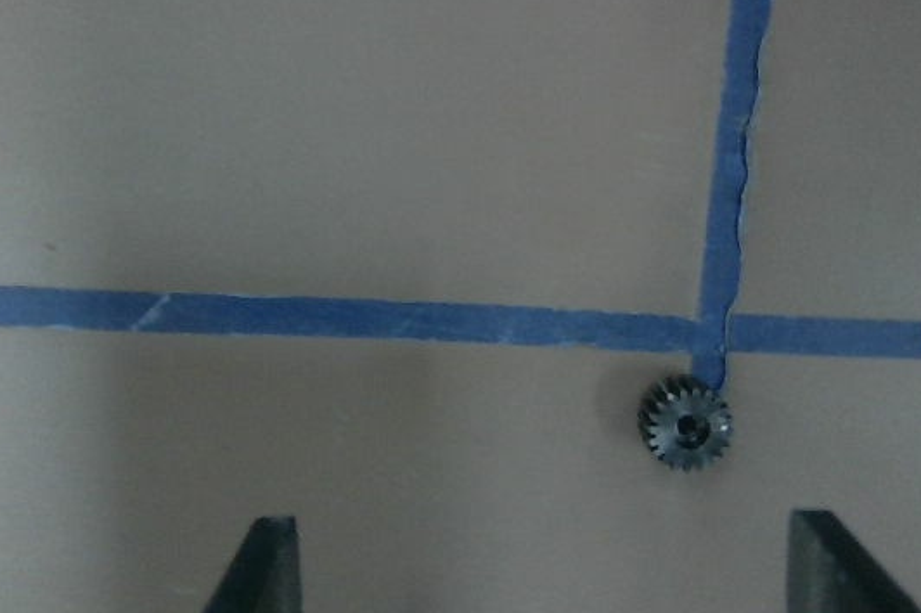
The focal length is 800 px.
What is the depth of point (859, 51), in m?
0.179
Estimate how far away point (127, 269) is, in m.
0.169
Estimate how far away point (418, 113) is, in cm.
16.7
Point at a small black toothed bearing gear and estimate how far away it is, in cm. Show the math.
Location: (684, 416)
Edges: (658, 385), (712, 461)
Span in the image = √((712 − 658)² + (461 − 385)²) = 93 px
Real span ≈ 2.0 cm
Depth = focal length × real span ÷ span in the image = 800 × 2.0 ÷ 93 = 17.2 cm
